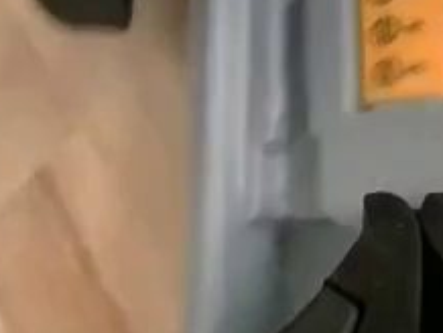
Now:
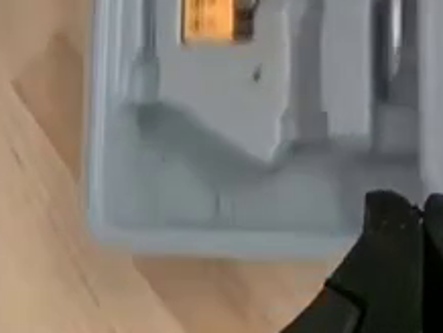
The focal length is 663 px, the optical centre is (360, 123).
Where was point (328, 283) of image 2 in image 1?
on the gripper
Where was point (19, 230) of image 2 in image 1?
out of view
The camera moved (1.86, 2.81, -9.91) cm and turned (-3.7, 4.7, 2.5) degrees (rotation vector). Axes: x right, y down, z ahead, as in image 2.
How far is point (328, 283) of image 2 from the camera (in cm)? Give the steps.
Same point in image 1: it moves with the camera, so can't triangulate
Estimated depth ~ 7.4 cm
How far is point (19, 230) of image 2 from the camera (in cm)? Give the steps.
Same point in image 1: out of view, so can't triangulate
Estimated depth ~ 25.0 cm
